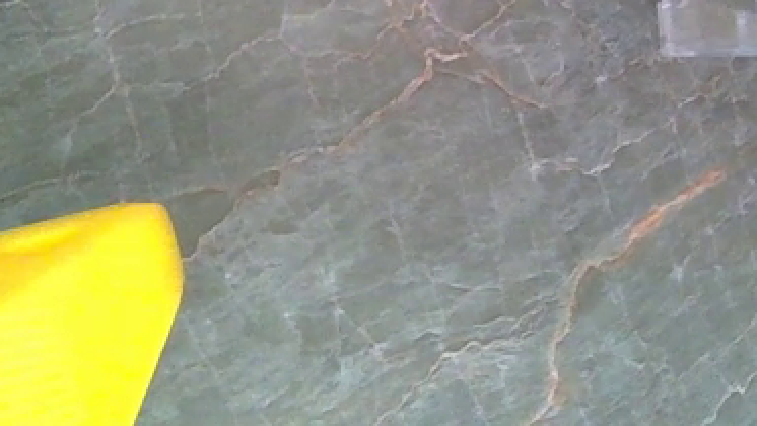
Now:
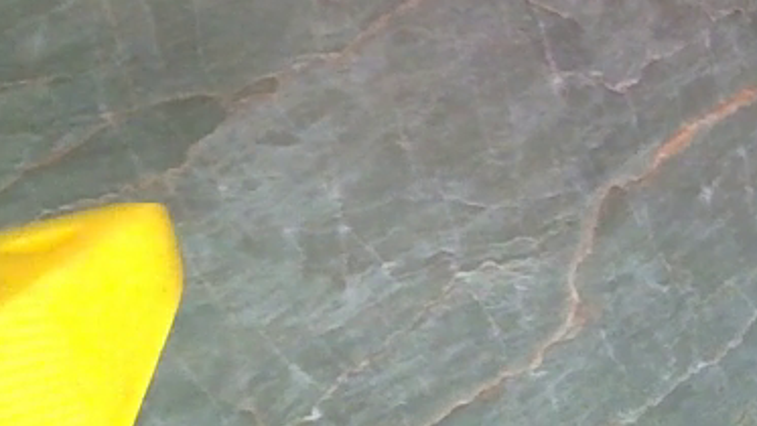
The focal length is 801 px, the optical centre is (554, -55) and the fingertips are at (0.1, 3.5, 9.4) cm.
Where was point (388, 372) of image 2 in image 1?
out of view
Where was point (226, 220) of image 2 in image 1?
[231, 306]
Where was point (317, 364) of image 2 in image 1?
out of view
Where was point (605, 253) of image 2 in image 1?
[583, 332]
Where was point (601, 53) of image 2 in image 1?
[576, 141]
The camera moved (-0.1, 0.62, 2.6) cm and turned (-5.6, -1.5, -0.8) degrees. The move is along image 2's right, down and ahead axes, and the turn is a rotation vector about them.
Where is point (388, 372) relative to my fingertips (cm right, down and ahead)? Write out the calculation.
In image 1: out of view, so can't triangulate
Depth ≈ 21.5 cm
Right of the camera = (x - centre x) × depth / focal length = (388 - 554) × 21.5 / 801 = -4.5 cm
Down from the camera = (y - centre y) × depth / focal length = (372 - (-55)) × 21.5 / 801 = 11.5 cm
From the fingertips = (right, down, depth) - fingertips = (-4.5, 11.5, 21.5) - (0.1, 3.5, 9.4) = (-4.6, 8.0, 12.1) cm
Is that point where the fingertips would close? no
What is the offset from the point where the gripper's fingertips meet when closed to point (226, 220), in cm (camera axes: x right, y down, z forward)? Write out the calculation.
In image 1: (231, 306)
Lens distortion: small
With the camera's turn undone = (231, 306) rotated by (5.6, 1.5, 0.8) degrees = (262, 208)
Parallax in x = 262 - 226 = 36 px
Pixels from centre = 262 - 554 = -292 px
Depth = (focal length × move right - pixels from centre × move ahead) / parallax = (801 × (-0.1) - (-292) × 2.6) / 36 = (-80.1 - (-759.2)) / 36 = 679.1 / 36 = 18.9 cm
Right of the camera = (x - centre x) × depth / focal length = (226 - 554) × 18.9 / 801 = -7.7 cm
Down from the camera = (y - centre y) × depth / focal length = (220 - (-55)) × 18.9 / 801 = 6.5 cm
From the fingertips = (right, down, depth) - fingertips = (-7.7, 6.5, 18.9) - (0.1, 3.5, 9.4) = (-7.8, 3.0, 9.5) cm
Is that point where the fingertips would close? no
